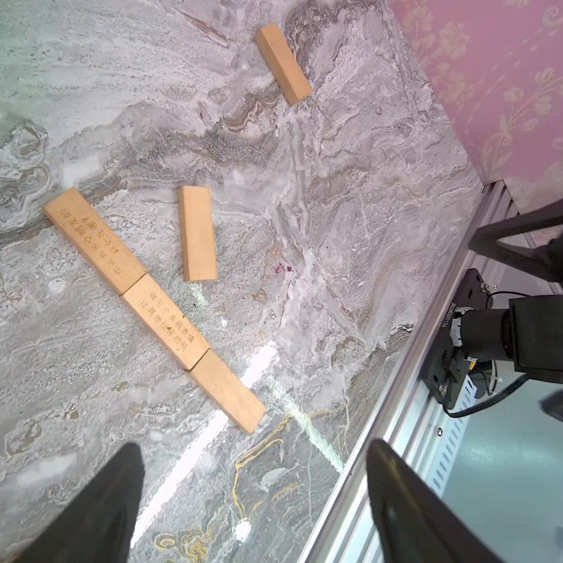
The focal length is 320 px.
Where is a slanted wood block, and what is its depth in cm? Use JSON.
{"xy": [82, 225], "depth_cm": 22.2}
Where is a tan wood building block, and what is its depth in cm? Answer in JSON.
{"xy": [270, 38], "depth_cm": 32.6}
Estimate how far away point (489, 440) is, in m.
0.46
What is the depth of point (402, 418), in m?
0.38
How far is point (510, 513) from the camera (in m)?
0.47
